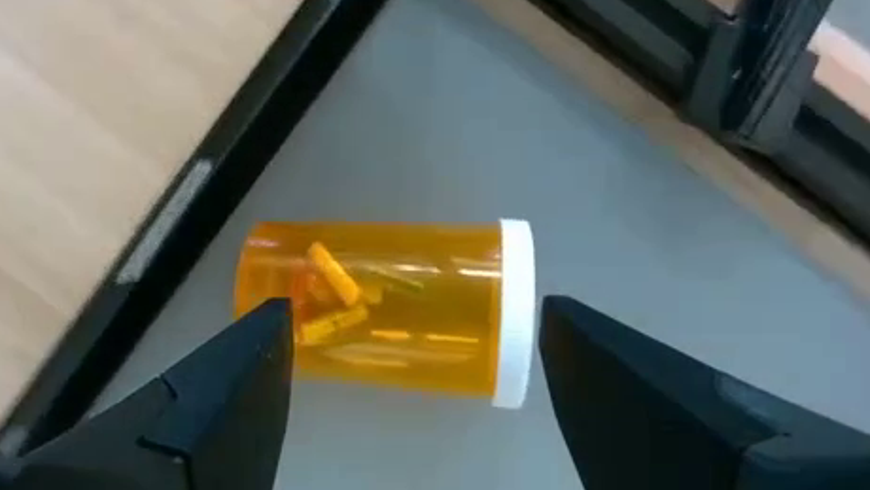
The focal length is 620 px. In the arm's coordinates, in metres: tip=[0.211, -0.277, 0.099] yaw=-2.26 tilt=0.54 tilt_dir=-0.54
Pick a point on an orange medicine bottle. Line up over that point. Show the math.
Orange medicine bottle: at (386, 313)
Where the gripper would land: (431, 332)
Gap right in the image ≈ -0.009 m
Gap up in the image ≈ 0.004 m
Image right, in the arm's axes = (cos(yaw), sin(yaw)) = (cos(-2.26), sin(-2.26)) = (-0.636, -0.772)
Image up, in the arm's axes = (-sin(yaw), cos(yaw)) = (0.772, -0.636)
Move = gap right × image right + gap up × image up = -0.009 × (-0.636, -0.772) + 0.004 × (0.772, -0.636) = (0.009, 0.004) m
New position = tip + move = (0.211, -0.277) + (0.009, 0.004) = (0.220, -0.273) m
Length of the move = √(0.009² + 0.004²) = 0.010 m
Lined up before the move (within 0.02 m)? 0.010 < 0.02, so yes
